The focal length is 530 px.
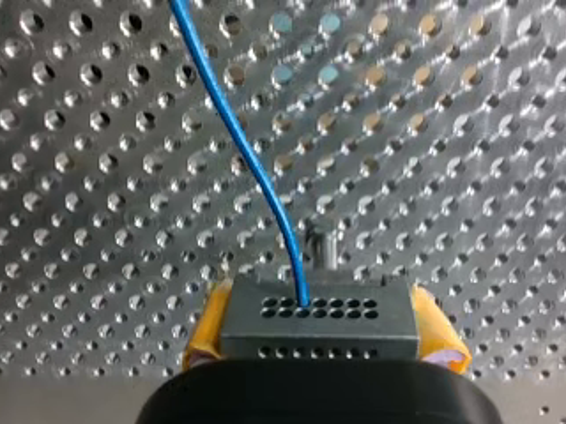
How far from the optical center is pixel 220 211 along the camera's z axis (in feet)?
0.858

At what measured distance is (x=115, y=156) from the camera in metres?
0.250

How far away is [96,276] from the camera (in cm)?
28.4

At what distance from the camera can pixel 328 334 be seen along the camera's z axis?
10.8 centimetres

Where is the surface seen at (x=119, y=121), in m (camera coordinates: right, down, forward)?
(-0.072, -0.040, 0.242)

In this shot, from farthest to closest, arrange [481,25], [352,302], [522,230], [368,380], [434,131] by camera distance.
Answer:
[522,230], [434,131], [481,25], [352,302], [368,380]

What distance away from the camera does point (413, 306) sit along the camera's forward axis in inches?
4.50

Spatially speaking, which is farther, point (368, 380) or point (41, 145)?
point (41, 145)

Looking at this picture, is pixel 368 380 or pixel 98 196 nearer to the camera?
pixel 368 380

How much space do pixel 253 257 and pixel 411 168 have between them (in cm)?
9.1

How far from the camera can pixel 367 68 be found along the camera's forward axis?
224 mm

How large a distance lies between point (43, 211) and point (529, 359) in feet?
0.907

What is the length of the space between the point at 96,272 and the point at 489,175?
0.667ft

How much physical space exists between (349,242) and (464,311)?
0.078m

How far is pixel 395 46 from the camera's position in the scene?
0.219 m

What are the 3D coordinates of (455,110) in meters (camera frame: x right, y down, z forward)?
(0.076, -0.045, 0.231)

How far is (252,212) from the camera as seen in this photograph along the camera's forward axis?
26.1cm

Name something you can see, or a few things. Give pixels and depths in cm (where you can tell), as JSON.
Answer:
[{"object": "grey connector", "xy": [319, 318], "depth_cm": 11.3}, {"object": "thin post", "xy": [324, 248], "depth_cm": 25.5}, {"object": "blue cable", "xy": [239, 145]}]
